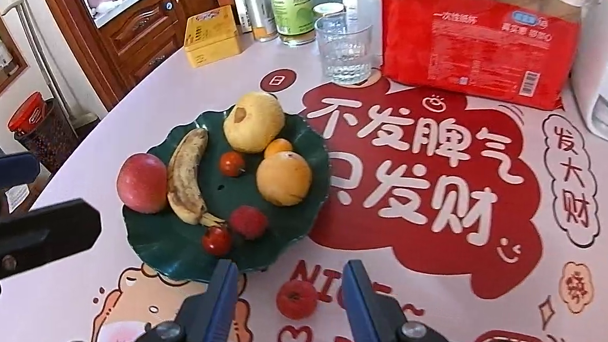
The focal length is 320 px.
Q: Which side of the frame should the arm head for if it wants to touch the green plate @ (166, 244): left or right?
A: left
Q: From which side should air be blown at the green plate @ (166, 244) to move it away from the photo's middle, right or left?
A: right
